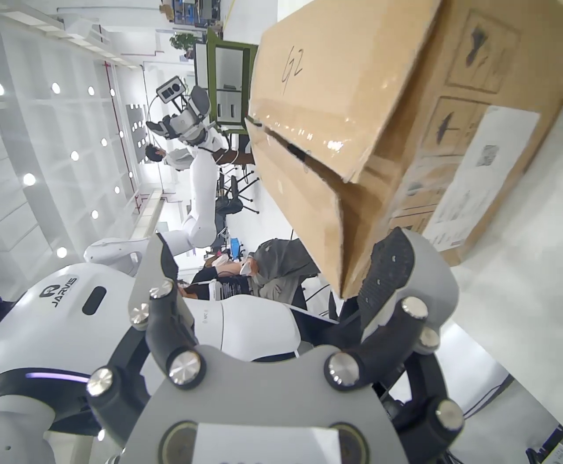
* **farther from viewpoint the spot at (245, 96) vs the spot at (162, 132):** the spot at (245, 96)
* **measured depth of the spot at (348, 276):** 183 millimeters
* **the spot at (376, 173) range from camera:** 138 millimeters
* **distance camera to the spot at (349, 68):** 124 millimeters
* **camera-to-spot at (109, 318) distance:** 380 millimeters
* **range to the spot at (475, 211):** 179 millimeters
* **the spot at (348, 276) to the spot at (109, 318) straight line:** 449 millimeters
